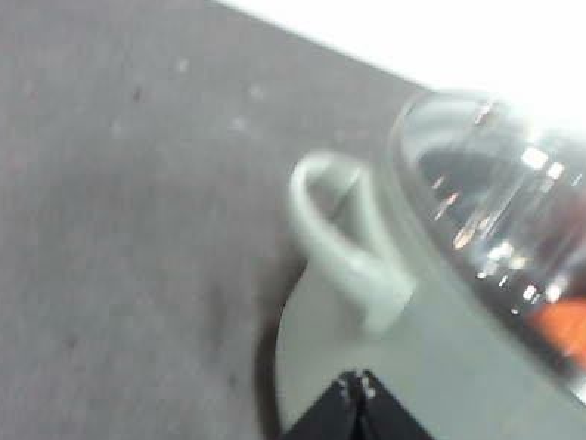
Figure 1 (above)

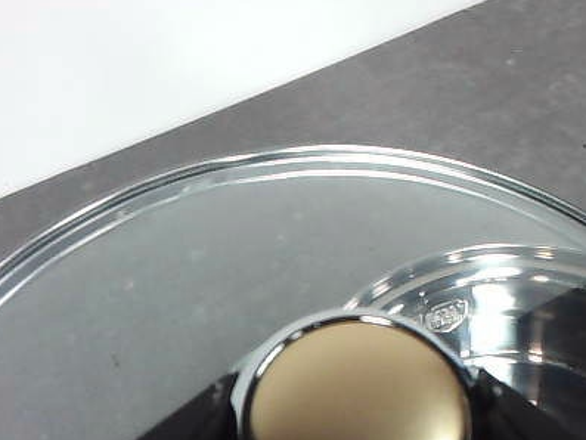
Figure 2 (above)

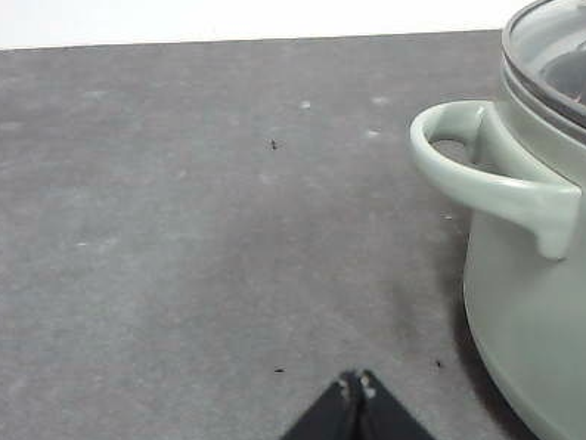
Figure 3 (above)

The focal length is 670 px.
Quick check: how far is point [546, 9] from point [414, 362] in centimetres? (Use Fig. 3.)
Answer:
16.4 centimeters.
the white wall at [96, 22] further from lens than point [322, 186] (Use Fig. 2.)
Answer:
Yes.
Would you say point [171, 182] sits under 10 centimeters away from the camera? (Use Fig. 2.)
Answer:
No.
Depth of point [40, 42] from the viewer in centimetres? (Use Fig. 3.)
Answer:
75.2 centimeters.
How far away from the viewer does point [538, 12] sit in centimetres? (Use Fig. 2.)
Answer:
81.2 centimeters.
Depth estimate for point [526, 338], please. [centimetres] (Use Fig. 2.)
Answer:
17.2 centimeters.
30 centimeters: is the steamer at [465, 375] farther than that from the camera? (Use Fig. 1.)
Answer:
No.
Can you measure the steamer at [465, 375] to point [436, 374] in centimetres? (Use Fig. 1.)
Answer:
1.1 centimeters.
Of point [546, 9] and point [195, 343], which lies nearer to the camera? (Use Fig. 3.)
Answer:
Point [546, 9].
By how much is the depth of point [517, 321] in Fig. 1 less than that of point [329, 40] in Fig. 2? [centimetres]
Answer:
60.0 centimeters.
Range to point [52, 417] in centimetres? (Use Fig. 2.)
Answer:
16.8 centimeters.
